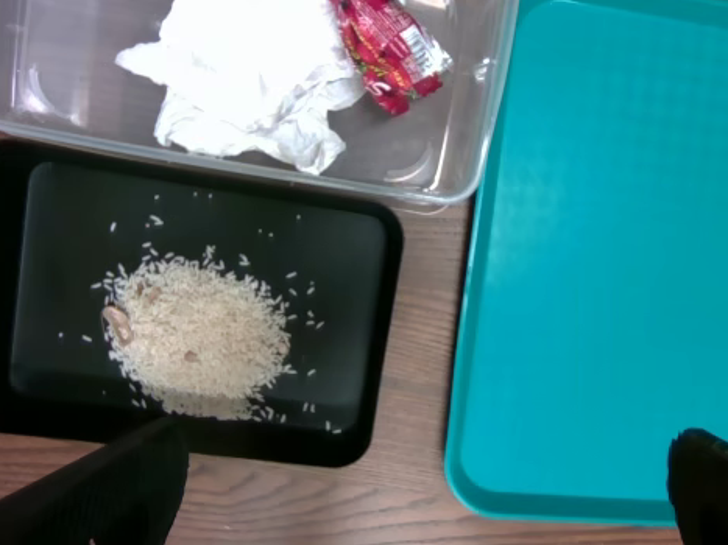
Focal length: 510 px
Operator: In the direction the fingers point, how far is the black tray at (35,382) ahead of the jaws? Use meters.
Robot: 0.216 m.
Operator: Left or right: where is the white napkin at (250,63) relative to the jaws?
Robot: Left.
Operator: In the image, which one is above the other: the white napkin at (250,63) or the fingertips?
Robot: The white napkin at (250,63).
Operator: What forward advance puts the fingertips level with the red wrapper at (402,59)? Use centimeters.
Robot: 29.8 cm.
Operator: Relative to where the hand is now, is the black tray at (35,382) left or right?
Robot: Left.
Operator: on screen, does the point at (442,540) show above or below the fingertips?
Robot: Below.
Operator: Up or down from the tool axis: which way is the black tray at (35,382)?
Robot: Down.
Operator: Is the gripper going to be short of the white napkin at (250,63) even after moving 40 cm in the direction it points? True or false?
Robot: False.
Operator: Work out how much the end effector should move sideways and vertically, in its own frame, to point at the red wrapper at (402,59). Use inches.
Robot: 0.8 in to the left, 1.9 in up.
